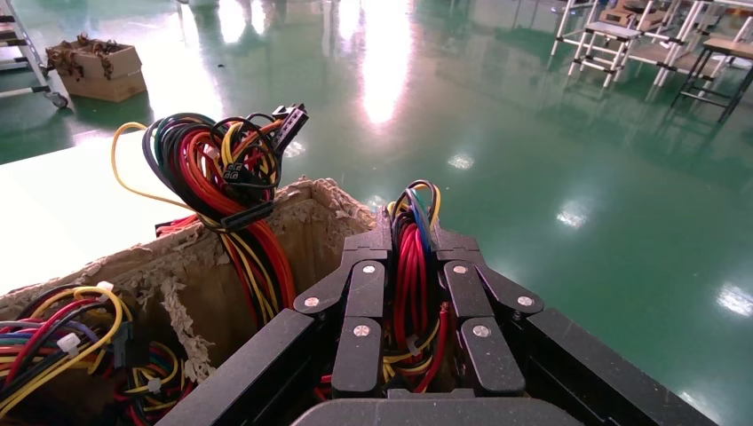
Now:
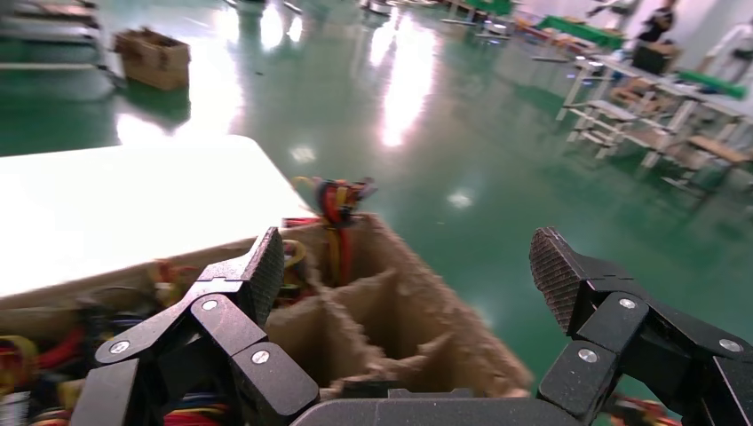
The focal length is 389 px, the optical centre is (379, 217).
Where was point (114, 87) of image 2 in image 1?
[58, 108]
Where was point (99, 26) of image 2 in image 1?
[24, 42]
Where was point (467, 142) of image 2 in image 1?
[459, 96]
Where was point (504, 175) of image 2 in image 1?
[506, 124]
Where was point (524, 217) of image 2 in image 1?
[537, 165]
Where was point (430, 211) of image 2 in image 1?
[433, 178]
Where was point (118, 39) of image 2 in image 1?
[49, 53]
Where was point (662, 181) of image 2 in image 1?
[681, 97]
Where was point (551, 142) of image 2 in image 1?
[547, 81]
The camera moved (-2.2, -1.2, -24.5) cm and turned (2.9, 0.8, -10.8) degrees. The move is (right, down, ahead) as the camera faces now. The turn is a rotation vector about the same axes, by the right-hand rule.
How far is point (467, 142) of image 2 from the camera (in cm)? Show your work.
Match in image 1: (459, 96)
Lens distortion: small
Without the rotation = (459, 96) rotated by (-2.9, -0.8, 10.8) degrees = (471, 134)
Disparity in y = 134 - 142 = -8 px, too small to triangulate
Estimated depth ≈ 318.6 cm
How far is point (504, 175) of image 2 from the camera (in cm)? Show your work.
Match in image 1: (506, 124)
Lens distortion: small
Without the rotation = (506, 124) rotated by (-2.9, -0.8, 10.8) degrees = (512, 169)
Disparity in x = 512 - 504 = 8 px, too small to triangulate
Estimated depth ≈ 290.0 cm
